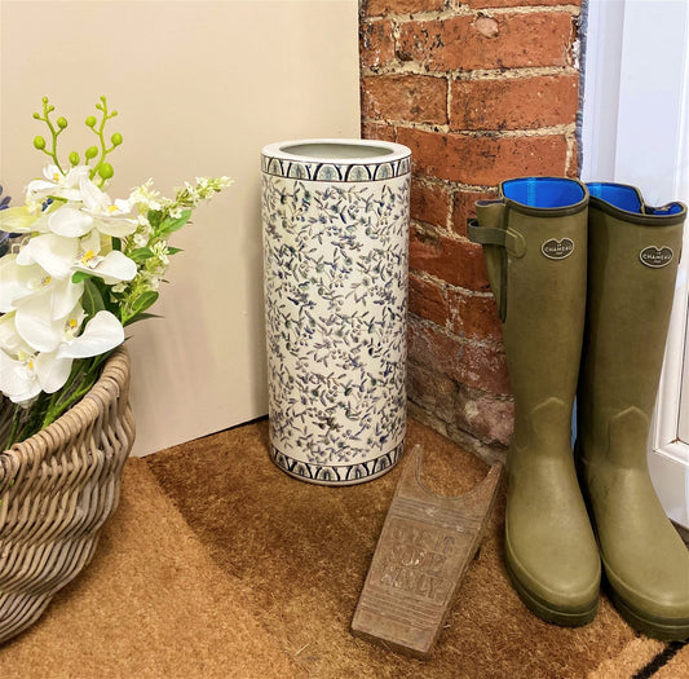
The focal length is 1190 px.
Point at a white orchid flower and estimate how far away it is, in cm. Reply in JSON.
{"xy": [76, 258], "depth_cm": 112.1}
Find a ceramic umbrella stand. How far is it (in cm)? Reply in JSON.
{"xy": [335, 305], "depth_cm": 137.0}
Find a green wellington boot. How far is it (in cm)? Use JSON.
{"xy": [543, 387], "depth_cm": 126.3}
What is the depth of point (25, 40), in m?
1.286
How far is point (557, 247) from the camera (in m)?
1.200
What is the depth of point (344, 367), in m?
1.400
